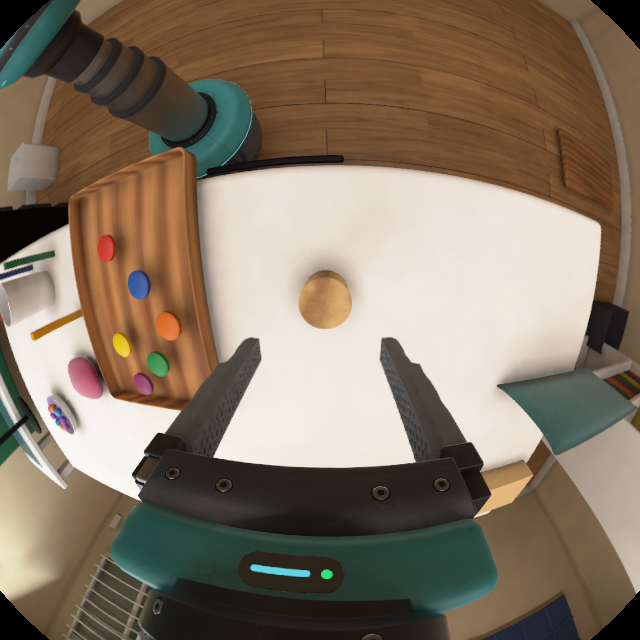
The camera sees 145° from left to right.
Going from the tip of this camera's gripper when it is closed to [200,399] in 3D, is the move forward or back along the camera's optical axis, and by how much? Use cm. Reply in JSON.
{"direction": "back", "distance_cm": 7.0}

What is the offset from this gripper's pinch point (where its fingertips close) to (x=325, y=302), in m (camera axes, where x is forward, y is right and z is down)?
(0.092, 0.006, -0.038)

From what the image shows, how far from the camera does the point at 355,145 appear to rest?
2.806 feet

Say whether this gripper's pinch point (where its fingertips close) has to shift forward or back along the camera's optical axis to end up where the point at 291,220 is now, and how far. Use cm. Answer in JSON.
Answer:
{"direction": "forward", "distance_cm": 11.9}

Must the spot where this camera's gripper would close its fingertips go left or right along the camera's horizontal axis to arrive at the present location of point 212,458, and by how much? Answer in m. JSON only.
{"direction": "left", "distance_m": 0.029}

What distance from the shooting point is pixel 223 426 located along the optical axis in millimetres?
100

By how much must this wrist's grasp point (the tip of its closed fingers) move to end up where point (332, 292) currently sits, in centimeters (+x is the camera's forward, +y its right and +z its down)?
(8.9, 1.3, -4.8)

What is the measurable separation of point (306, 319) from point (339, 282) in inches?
2.07

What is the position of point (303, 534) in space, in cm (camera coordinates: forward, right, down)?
(3.8, -0.3, 4.3)

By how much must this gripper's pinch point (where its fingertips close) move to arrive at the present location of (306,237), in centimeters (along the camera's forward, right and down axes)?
(12.5, -1.6, -11.9)

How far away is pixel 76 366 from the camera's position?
0.339 m

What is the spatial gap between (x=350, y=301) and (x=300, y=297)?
52 millimetres

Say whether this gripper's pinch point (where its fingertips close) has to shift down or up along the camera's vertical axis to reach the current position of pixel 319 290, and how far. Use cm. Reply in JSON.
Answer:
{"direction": "up", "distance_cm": 5.0}

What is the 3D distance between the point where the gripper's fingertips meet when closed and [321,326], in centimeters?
10.3

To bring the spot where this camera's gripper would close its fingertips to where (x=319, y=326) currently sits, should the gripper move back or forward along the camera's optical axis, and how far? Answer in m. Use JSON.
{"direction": "forward", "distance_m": 0.103}

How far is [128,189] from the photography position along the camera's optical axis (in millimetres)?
264

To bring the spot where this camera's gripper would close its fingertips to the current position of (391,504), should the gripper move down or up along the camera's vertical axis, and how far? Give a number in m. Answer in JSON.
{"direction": "down", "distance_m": 0.021}

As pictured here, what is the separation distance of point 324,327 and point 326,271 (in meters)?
0.071

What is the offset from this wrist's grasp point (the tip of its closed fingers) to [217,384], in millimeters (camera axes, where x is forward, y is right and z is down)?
(-58, -48, 11)

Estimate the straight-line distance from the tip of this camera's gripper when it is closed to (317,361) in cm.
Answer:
18.4
